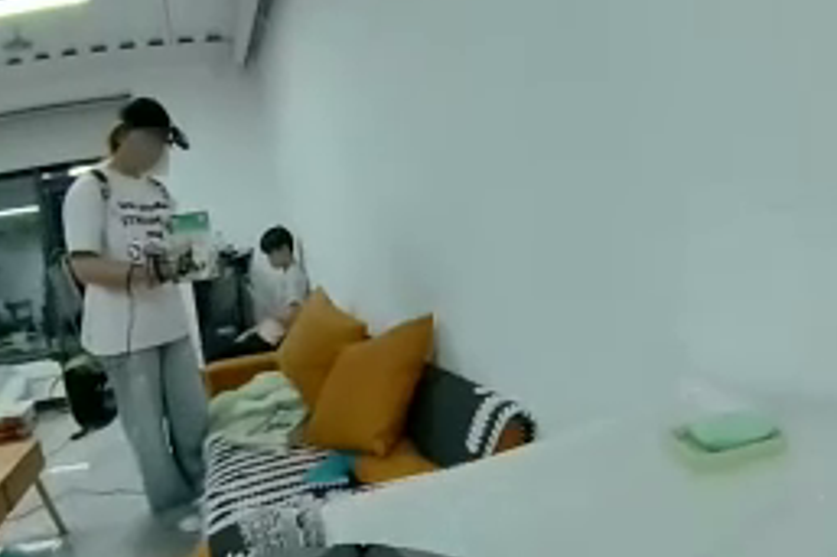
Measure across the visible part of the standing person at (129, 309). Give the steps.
Real span ≈ 41.3 cm
Edge pixels: (82, 313), (193, 304)
Span in pixels = sqrt((193 - 82)^2 + (313 - 304)^2) = 111 px
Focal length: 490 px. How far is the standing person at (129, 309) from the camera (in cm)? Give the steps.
Distance from the camera = focal length * real span / span in pixels = 490 * 41.3 / 111 = 182.3 cm
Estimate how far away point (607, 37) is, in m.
0.61
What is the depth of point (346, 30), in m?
1.63
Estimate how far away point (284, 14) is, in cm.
255.6
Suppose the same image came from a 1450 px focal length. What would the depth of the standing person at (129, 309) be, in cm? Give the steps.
Distance from the camera = focal length * real span / span in pixels = 1450 * 41.3 / 111 = 539.5 cm
